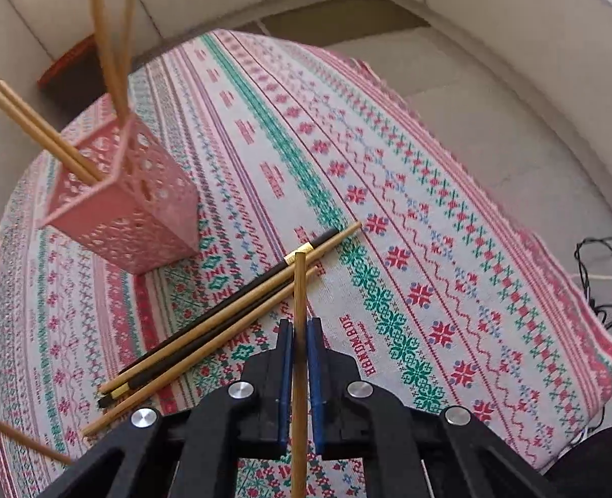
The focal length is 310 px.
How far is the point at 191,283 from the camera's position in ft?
0.729

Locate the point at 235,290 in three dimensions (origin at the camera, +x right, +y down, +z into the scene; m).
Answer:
(-0.049, 0.028, 0.213)

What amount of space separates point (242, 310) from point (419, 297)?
0.115 meters

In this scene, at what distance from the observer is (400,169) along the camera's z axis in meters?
0.227

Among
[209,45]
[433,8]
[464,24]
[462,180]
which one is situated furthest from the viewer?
[433,8]

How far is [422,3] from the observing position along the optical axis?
0.688 meters

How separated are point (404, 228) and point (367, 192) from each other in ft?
0.131

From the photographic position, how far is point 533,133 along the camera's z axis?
1.727 feet

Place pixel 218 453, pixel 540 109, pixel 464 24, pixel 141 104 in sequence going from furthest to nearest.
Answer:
pixel 464 24
pixel 540 109
pixel 141 104
pixel 218 453

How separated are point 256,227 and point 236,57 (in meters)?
0.281

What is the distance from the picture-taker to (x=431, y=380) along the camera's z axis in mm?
163

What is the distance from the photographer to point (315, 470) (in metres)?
0.151

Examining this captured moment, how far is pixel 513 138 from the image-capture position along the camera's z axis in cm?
53.0

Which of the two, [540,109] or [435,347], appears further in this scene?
[540,109]

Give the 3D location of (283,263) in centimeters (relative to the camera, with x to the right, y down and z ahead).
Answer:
(-1.5, 0.9, 20.8)

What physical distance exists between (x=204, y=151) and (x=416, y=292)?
0.226m

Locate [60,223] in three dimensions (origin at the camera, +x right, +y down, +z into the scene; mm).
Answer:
(-154, -17, 152)

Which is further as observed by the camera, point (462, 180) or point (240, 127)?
point (240, 127)

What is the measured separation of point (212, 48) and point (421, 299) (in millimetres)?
434

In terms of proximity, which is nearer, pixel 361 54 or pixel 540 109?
pixel 540 109

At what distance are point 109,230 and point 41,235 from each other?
24.5 centimetres

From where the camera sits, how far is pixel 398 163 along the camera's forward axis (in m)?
0.230

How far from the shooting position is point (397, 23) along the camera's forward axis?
0.792 m
